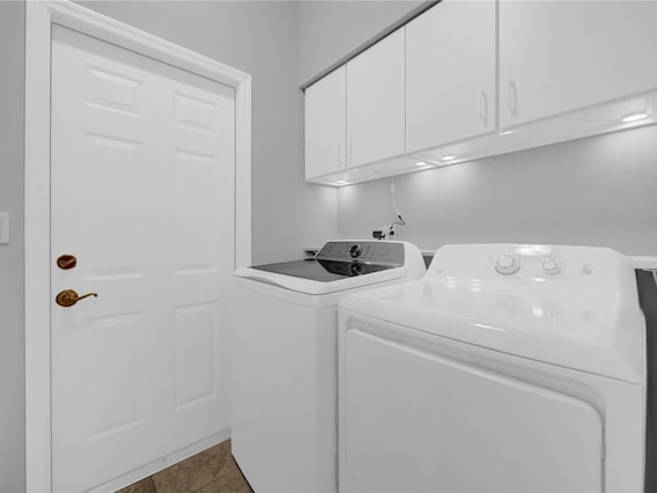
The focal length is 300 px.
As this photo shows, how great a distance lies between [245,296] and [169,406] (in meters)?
0.86

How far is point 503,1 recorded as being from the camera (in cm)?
115

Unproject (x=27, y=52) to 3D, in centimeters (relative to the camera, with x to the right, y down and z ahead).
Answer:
(-124, -79, 121)

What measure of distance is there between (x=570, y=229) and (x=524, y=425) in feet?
3.41

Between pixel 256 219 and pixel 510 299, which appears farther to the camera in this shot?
pixel 256 219

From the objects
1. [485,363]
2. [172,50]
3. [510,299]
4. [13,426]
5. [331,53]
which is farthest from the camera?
[331,53]

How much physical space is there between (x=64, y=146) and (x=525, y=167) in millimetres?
2127

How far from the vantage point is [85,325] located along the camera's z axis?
4.61 feet

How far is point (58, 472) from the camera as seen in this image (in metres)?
1.32

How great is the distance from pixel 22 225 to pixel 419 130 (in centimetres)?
176

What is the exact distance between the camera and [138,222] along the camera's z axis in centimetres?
155

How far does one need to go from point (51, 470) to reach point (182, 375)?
608 millimetres

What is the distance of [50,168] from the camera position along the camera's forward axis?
4.25 ft

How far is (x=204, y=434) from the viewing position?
1.75 m

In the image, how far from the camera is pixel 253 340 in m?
1.30

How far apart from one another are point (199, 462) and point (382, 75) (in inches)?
90.6

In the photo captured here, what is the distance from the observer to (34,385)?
123 cm

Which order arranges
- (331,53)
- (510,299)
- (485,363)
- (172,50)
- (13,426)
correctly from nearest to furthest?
(485,363)
(510,299)
(13,426)
(172,50)
(331,53)

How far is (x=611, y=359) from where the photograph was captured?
55 cm

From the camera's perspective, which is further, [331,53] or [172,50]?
[331,53]

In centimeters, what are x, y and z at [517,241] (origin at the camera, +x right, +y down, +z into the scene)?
(90, -2, 147)

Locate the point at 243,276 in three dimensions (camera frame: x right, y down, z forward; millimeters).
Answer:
(-391, 135, 1378)

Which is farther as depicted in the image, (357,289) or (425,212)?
(425,212)
